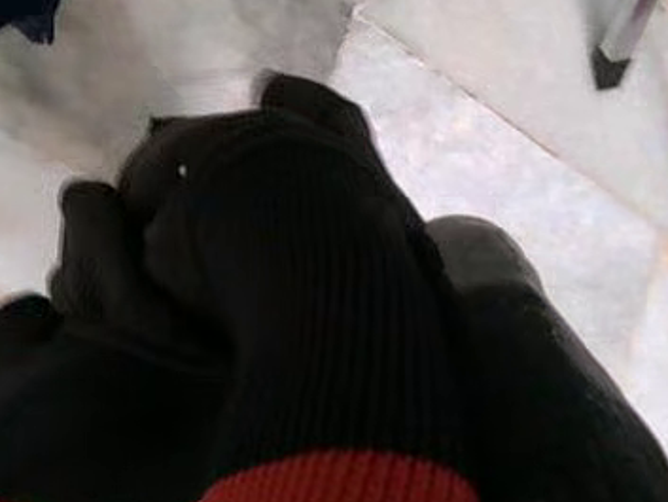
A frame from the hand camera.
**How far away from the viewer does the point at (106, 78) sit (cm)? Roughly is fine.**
61 centimetres.

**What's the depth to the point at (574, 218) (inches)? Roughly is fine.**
27 inches.

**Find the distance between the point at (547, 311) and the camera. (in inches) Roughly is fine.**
3 inches.

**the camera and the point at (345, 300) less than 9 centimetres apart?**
Yep.

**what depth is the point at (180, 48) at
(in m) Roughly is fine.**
0.62 metres.

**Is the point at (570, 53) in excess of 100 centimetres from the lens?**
Nope.

